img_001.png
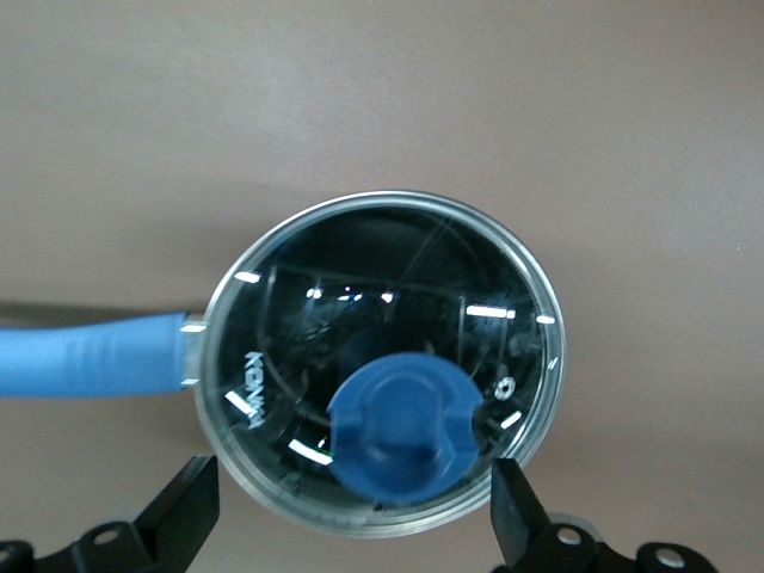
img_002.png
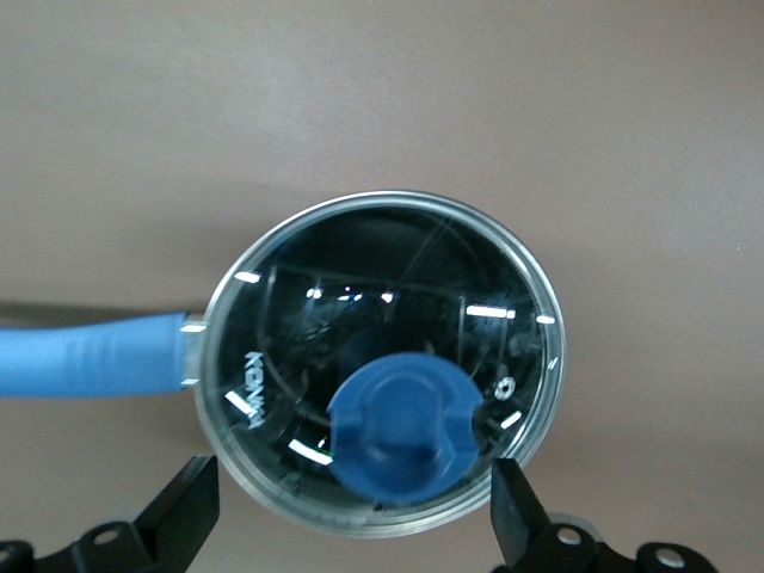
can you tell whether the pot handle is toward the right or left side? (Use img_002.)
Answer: left
